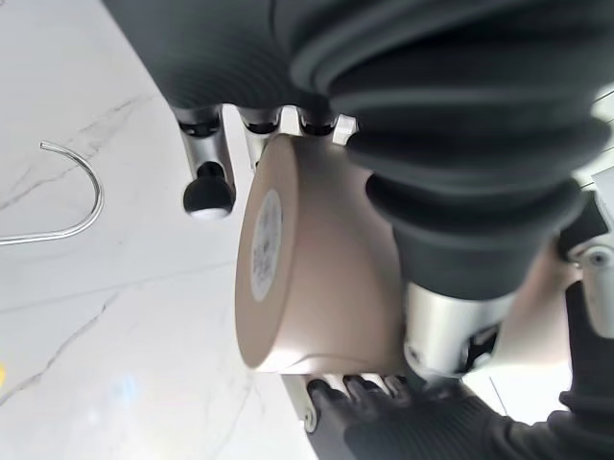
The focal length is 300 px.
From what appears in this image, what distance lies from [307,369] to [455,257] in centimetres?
6.5

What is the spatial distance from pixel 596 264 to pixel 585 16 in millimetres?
92

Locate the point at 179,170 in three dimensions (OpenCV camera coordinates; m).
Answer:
(-0.465, -0.267, 1.052)

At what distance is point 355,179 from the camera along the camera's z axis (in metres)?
0.097

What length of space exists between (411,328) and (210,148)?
0.107 meters

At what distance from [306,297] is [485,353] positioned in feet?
0.179

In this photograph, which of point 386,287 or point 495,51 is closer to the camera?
point 495,51

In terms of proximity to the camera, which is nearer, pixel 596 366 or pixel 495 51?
pixel 495 51

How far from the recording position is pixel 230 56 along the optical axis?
69 millimetres

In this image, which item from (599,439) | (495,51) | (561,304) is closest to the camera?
(495,51)

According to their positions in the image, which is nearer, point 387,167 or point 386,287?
point 387,167

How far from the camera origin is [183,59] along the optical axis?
7.1 cm

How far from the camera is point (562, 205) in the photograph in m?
0.059

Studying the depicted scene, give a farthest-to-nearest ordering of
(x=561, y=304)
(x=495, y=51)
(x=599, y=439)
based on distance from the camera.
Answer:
1. (x=561, y=304)
2. (x=599, y=439)
3. (x=495, y=51)

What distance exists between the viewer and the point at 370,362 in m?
0.104

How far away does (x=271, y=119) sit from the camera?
121 millimetres

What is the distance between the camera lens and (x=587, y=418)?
9.2 centimetres

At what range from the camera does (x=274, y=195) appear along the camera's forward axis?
0.354 ft

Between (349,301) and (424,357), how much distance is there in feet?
0.093

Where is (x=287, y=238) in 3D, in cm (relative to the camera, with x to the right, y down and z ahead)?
(-0.8, -0.3, 9.5)

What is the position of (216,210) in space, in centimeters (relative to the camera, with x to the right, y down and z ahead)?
(-4.1, -1.5, 12.6)

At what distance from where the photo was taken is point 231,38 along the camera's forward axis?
0.208ft

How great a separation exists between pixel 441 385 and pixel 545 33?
0.094 meters
